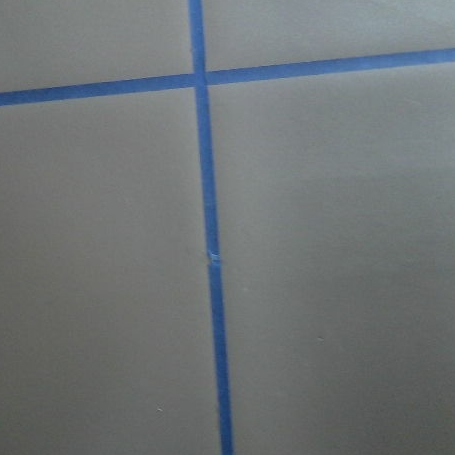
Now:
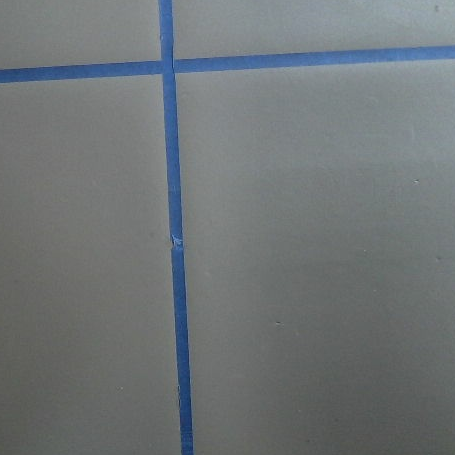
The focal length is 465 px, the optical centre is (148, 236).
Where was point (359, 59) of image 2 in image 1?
[398, 63]
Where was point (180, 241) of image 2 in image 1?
[217, 256]
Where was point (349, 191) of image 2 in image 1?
[392, 200]
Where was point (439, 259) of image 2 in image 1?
out of view
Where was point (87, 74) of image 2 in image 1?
[117, 90]
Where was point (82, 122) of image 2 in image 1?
[113, 139]
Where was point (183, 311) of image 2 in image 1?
[222, 329]
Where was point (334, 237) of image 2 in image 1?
[378, 248]
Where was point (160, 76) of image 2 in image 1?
[192, 89]
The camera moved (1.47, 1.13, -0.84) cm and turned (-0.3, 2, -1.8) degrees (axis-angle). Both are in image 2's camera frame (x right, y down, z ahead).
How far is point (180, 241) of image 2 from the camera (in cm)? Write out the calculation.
Same point in image 1: (217, 256)
Lens distortion: small
With the camera's turn undone = (217, 256) rotated by (0.3, -2, 1.8) degrees = (200, 255)
Shift in x = 200 - 180 = 20 px
Pixels from centre = 200 - 148 = 52 px
Depth = (focal length * move right - pixels from centre * move ahead) / shift = (465 * 1.47 - 52 * (-0.84)) / 20 = (683.55 - (-43.68)) / 20 = 727.23 / 20 = 36.4 cm
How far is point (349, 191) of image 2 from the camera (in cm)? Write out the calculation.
Same point in image 1: (392, 200)
Lens distortion: small
With the camera's turn undone = (392, 200) rotated by (0.3, -2, 1.8) degrees = (373, 205)
Shift in x = 373 - 349 = 24 px
Pixels from centre = 373 - 148 = 225 px
Depth = (focal length * move right - pixels from centre * move ahead) / shift = (465 * 1.47 - 225 * (-0.84)) / 24 = (683.55 - (-189)) / 24 = 872.55 / 24 = 36.4 cm
